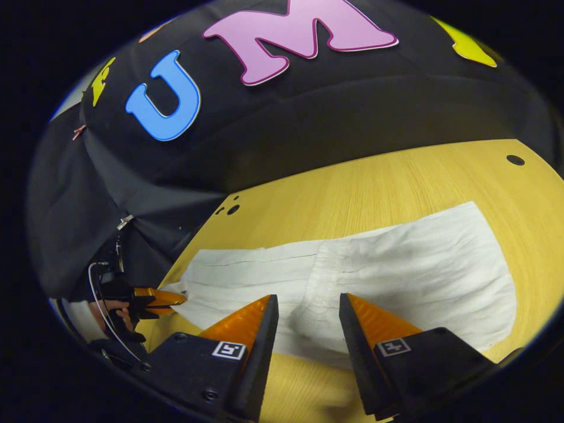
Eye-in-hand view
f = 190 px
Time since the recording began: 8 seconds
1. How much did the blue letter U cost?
The photo doesn't show what the blue letter cost, so I can't tell.
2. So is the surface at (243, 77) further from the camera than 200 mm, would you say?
yes
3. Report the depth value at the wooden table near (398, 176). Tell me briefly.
352 mm, roughly.
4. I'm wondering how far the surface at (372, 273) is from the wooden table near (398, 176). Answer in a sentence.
It's about 275 mm.
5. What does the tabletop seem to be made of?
Wood or wood-look laminate
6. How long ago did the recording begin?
The recording began 8 seconds ago.
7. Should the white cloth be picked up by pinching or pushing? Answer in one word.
Pinching
